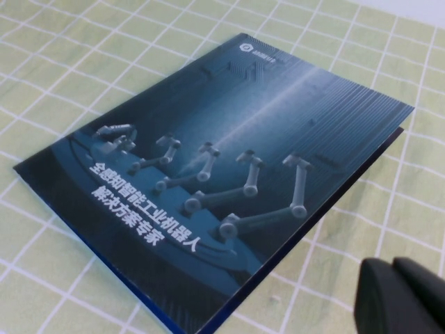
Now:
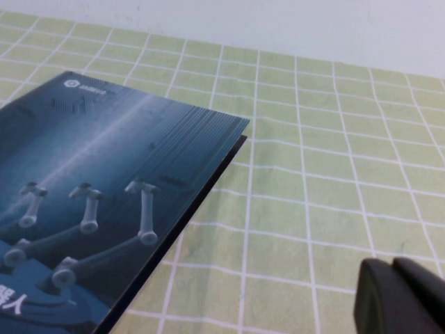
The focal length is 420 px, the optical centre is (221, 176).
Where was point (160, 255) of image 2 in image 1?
[303, 232]
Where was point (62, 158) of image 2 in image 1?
[233, 123]
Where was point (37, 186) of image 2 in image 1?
[212, 147]
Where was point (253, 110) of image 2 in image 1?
[416, 98]
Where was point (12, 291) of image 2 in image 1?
[190, 232]
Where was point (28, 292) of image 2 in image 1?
[201, 236]
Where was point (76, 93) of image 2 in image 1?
[249, 58]
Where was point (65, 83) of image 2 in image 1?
[241, 47]
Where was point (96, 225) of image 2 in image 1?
[256, 190]
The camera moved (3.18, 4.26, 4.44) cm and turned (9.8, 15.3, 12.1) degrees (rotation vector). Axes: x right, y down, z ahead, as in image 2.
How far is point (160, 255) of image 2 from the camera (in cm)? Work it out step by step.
Same point in image 1: (303, 232)
Lens distortion: small
With the camera's turn undone = (303, 232) rotated by (-9.8, -15.3, -12.1) degrees = (209, 298)
Disparity in x = 209 - 160 = 49 px
Pixels from centre = 209 - 221 = -12 px
Depth = (focal length × move right - pixels from centre × move ahead) / disparity = (420 × 3.18 - (-12) × 4.44) / 49 = (1335.6 - (-53.28)) / 49 = 1388.88 / 49 = 28.3 cm
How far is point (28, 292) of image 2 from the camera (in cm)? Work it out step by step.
Same point in image 1: (201, 236)
Lens distortion: small
With the camera's turn undone = (201, 236) rotated by (-9.8, -15.3, -12.1) degrees = (104, 332)
Disparity in x = 104 - 28 = 76 px
Pixels from centre = 104 - 221 = -117 px
Depth = (focal length × move right - pixels from centre × move ahead) / disparity = (420 × 3.18 - (-117) × 4.44) / 76 = (1335.6 - (-519.48)) / 76 = 1855.08 / 76 = 24.4 cm
